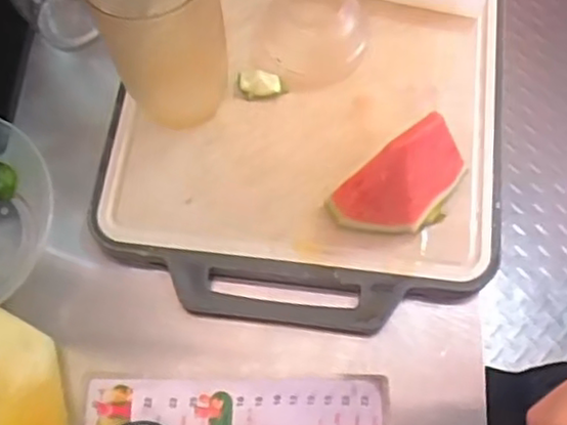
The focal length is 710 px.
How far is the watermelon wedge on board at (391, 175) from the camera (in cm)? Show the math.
Opposite edges: (336, 222), (447, 126)
True size ≈ 9.8 cm
Apparent size = √((447 − 336)² + (222 − 126)²) = 147 px
Depth = focal length × true size ÷ apparent size = 710 × 9.8 ÷ 147 = 47.3 cm
